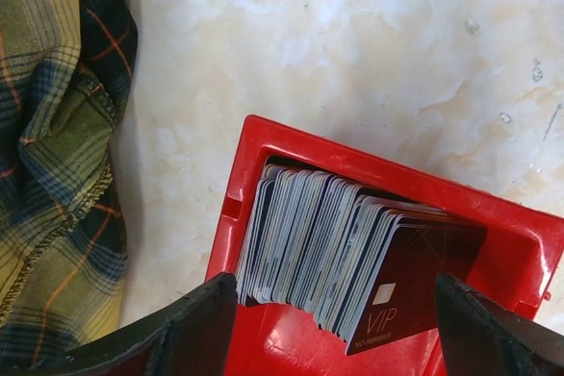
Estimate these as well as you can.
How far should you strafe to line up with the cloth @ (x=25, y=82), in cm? Best guess: 13.2 cm left.
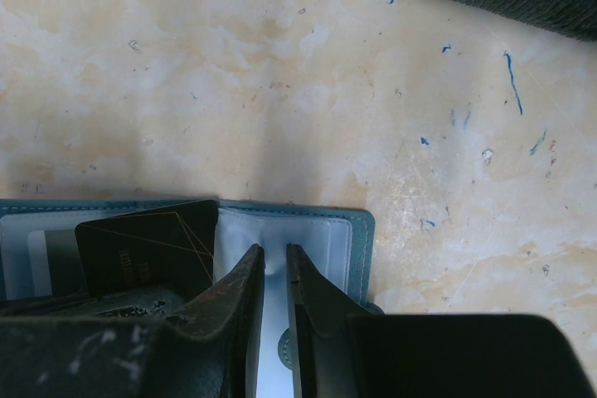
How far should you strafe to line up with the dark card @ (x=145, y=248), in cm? Best guess: 5.2 cm left.
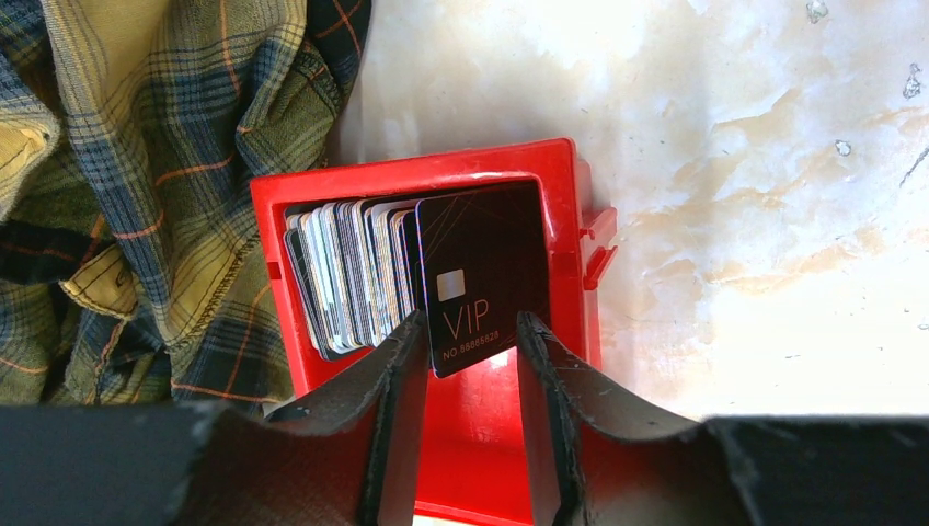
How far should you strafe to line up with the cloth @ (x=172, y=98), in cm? Best guess: 11.6 cm left.
